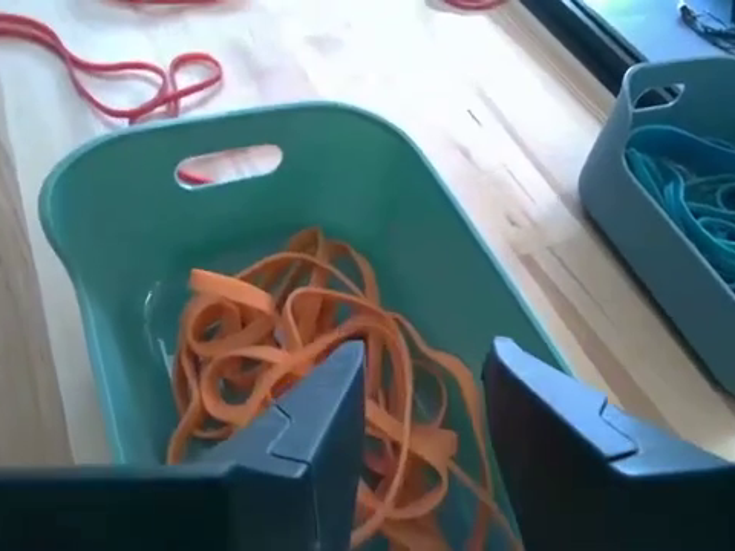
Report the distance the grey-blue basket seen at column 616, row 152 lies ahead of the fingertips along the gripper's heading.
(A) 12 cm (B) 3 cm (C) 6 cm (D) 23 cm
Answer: A
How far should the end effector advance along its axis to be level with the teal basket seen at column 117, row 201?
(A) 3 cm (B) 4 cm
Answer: B
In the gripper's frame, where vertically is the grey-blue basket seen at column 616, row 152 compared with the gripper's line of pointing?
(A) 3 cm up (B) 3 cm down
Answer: A
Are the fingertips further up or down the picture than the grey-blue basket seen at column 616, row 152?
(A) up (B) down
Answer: B
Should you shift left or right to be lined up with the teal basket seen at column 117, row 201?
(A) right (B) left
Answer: B
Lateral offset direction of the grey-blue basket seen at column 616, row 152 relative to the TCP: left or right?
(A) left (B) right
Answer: B
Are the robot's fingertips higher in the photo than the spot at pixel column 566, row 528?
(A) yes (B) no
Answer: A
